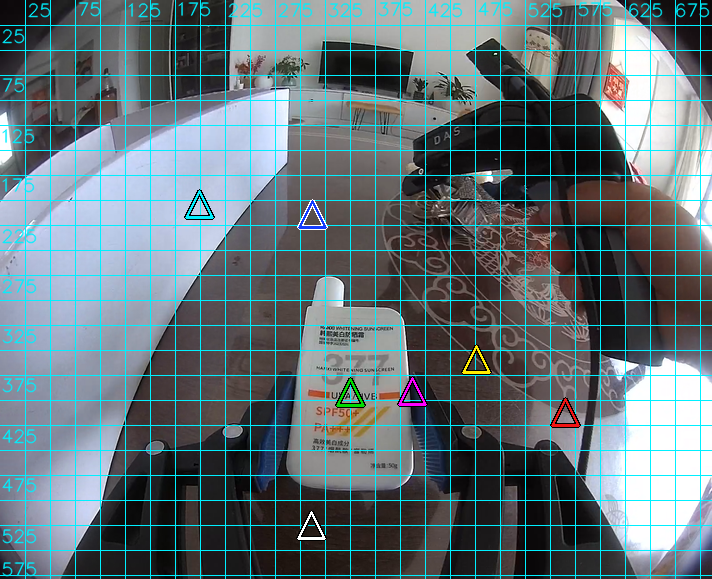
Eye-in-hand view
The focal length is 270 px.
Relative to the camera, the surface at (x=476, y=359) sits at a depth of 15 cm.
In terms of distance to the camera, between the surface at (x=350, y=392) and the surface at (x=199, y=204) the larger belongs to the surface at (x=199, y=204).
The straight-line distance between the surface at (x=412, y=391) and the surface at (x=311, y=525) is 7 cm.
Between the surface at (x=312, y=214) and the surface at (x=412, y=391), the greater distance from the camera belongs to the surface at (x=312, y=214).
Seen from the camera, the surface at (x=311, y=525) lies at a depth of 9 cm.
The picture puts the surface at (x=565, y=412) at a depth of 13 cm.
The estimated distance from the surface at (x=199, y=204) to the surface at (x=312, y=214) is 10 cm.
